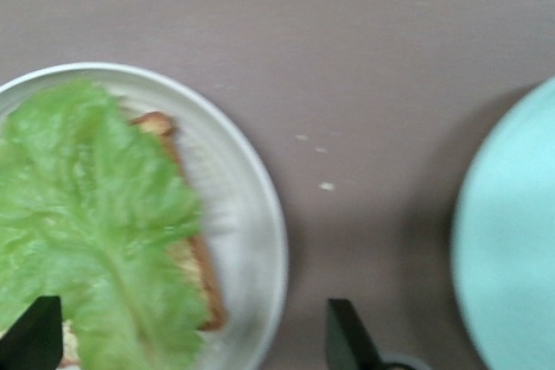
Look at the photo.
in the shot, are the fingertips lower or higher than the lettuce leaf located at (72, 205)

Lower.

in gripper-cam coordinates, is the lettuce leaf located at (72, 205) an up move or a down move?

Up.

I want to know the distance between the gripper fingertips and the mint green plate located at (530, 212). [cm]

18.6 centimetres.

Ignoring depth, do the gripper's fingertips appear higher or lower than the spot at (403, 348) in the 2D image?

Higher.

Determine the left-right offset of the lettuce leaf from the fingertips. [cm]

6.6 centimetres left.

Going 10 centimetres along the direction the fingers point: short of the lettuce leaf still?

No.

